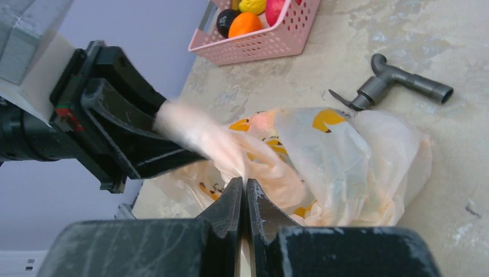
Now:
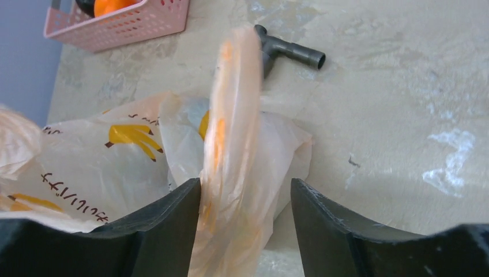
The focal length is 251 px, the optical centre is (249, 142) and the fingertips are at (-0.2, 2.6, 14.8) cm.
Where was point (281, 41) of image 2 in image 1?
[402, 71]
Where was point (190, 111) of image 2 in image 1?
[301, 115]
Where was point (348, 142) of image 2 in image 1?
[468, 186]
